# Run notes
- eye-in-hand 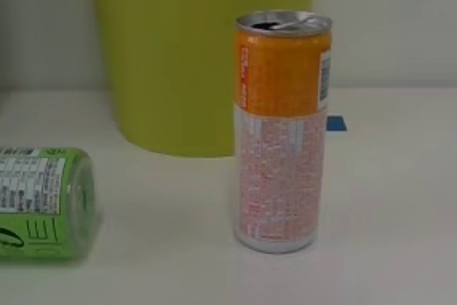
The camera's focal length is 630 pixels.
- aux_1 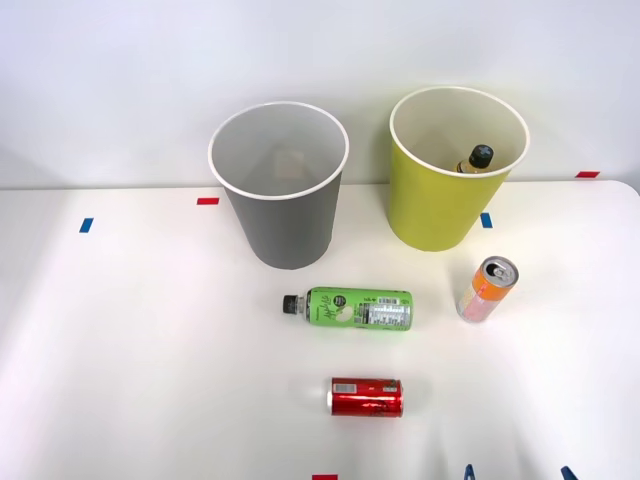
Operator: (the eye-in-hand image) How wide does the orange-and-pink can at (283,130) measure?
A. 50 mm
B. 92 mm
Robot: A
